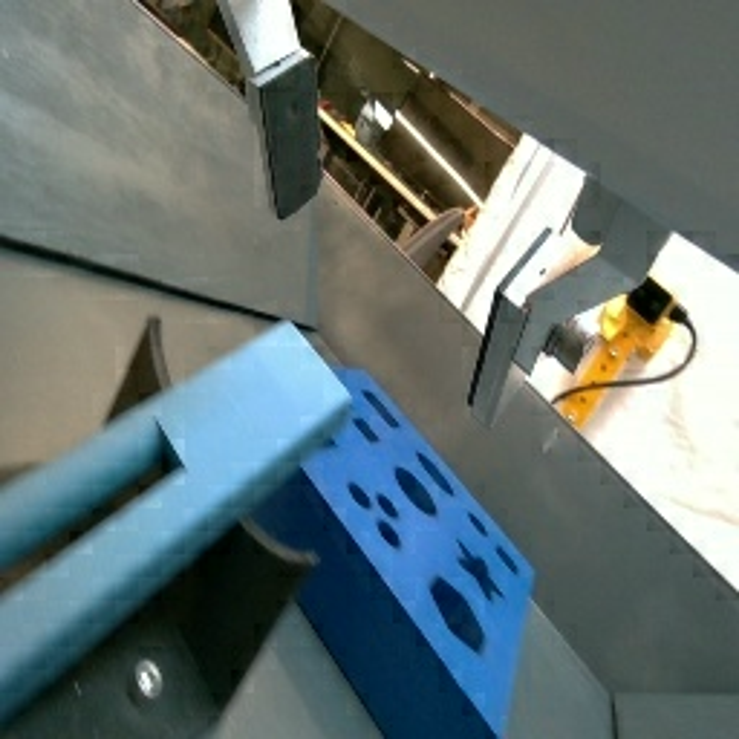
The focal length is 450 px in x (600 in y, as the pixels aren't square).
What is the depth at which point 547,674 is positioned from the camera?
1.380 feet

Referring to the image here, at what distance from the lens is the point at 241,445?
0.183 m

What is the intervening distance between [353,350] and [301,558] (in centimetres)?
47.3

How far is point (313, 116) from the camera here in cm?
15.1

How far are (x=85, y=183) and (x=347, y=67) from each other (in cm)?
414.4

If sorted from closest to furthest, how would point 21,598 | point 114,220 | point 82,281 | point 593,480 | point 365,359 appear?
point 21,598
point 82,281
point 114,220
point 593,480
point 365,359

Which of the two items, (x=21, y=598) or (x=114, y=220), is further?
(x=114, y=220)

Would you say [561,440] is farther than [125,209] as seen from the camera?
Yes

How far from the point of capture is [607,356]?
572mm

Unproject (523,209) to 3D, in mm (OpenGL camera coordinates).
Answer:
(228, 168, -629)

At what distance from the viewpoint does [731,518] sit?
1.723ft

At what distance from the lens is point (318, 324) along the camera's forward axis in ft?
2.183

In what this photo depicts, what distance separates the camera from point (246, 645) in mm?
183

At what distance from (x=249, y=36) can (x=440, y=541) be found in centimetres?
27.5

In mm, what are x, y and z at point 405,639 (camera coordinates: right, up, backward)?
(24, -109, -240)

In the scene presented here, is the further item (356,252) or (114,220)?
(356,252)

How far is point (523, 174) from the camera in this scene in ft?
2.080

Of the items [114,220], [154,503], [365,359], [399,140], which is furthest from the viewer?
[399,140]

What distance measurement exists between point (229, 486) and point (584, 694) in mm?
440

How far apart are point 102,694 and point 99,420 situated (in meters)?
0.135

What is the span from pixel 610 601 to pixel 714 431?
0.211 metres

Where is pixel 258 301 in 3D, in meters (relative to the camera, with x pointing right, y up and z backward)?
(-0.124, 0.061, -0.545)

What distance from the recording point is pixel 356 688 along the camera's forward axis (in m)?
0.252
